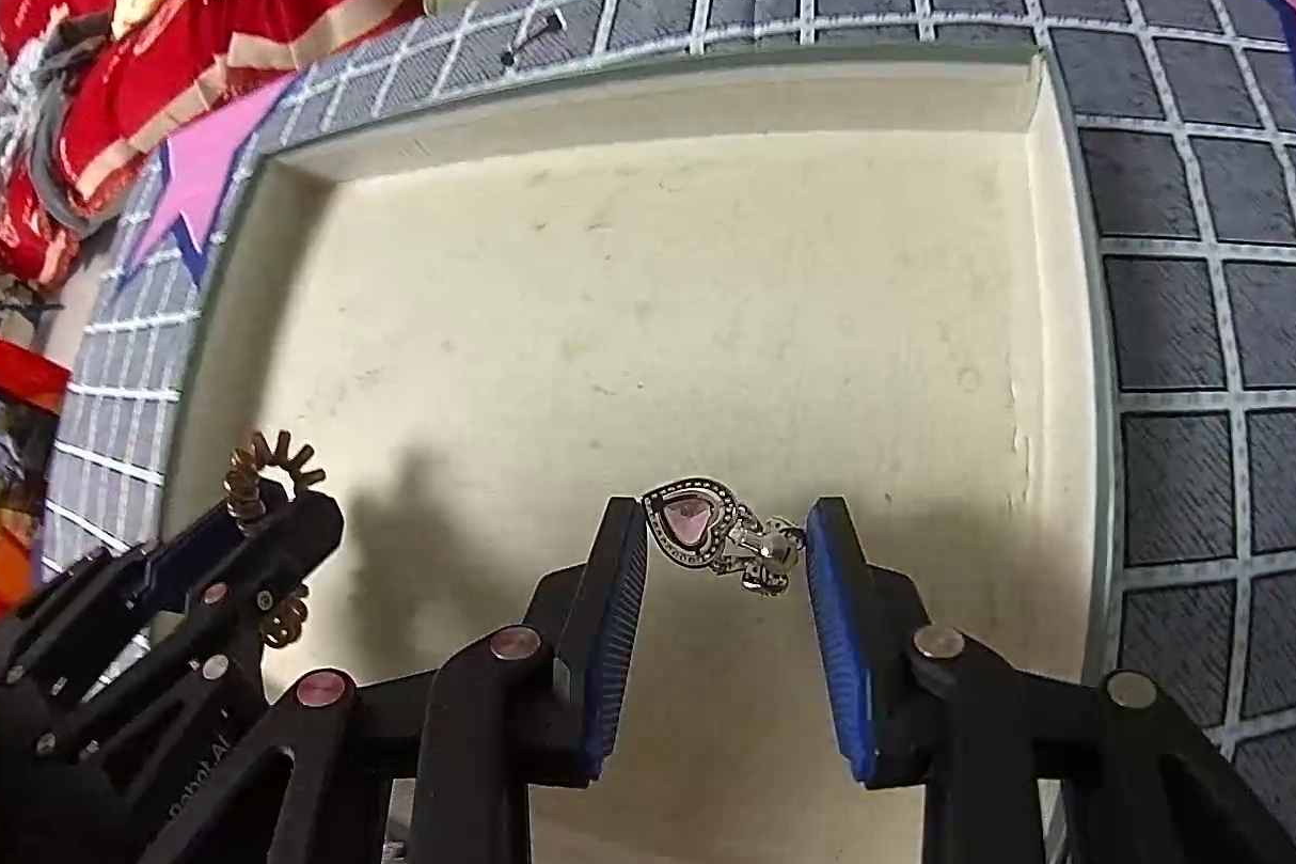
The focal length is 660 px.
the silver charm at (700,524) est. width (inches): 0.6
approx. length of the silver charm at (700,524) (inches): 1.3
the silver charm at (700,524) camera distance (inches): 4.9
